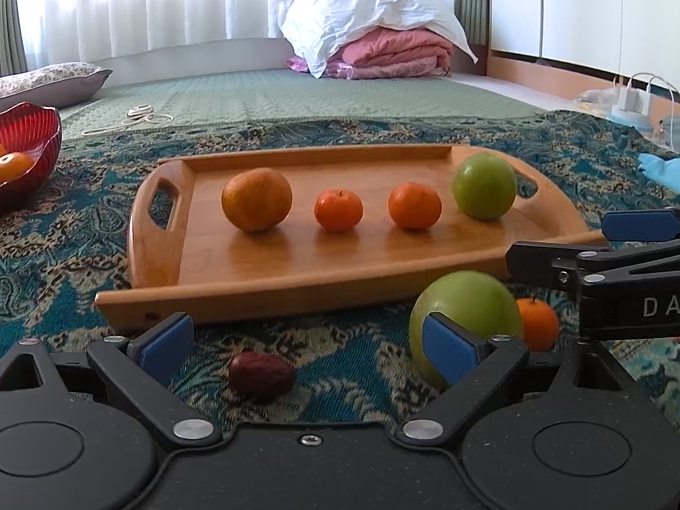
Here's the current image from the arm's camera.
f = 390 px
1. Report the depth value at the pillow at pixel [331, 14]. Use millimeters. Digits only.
1325
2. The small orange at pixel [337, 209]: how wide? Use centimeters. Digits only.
3.7
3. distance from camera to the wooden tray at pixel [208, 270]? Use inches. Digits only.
10.1
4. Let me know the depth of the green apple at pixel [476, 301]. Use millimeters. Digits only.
163
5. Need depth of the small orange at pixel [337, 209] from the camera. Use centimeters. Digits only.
28.9
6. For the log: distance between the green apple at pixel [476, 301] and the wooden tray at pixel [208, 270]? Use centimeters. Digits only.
17.1
